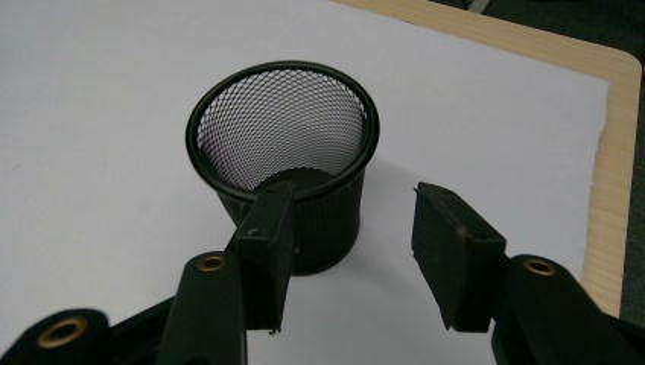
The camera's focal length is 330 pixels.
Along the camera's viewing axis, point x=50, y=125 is 29.5 centimetres out.
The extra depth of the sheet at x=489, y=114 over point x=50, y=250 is 6.4 centimetres.
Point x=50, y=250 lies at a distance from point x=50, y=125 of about 13.1 centimetres.
